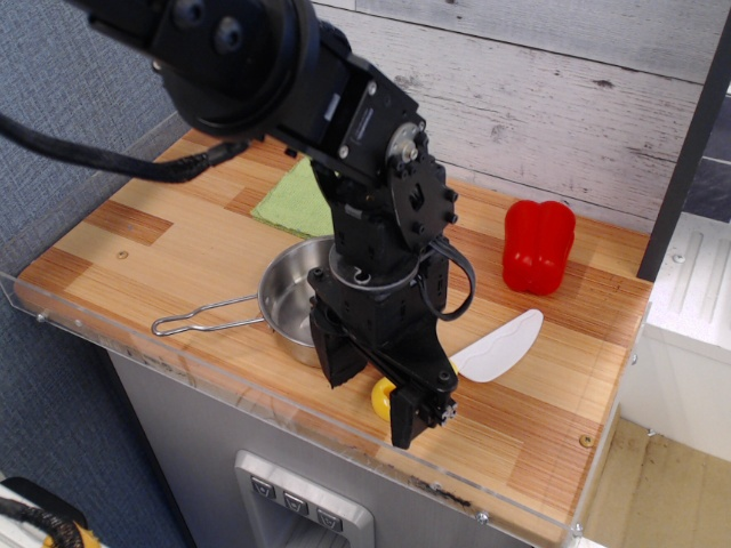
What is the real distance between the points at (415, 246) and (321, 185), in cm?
4.6
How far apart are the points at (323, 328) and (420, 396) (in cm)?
6.7
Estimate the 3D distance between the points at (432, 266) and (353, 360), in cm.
9.9
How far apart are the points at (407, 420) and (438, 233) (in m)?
0.093
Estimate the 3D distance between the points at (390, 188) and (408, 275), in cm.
5.4
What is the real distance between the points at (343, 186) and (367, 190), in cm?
1.0
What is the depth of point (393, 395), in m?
0.327
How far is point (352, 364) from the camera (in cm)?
39.2
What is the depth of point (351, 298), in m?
0.318
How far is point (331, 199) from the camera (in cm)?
28.2
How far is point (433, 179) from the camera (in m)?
0.272
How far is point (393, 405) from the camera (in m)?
0.333
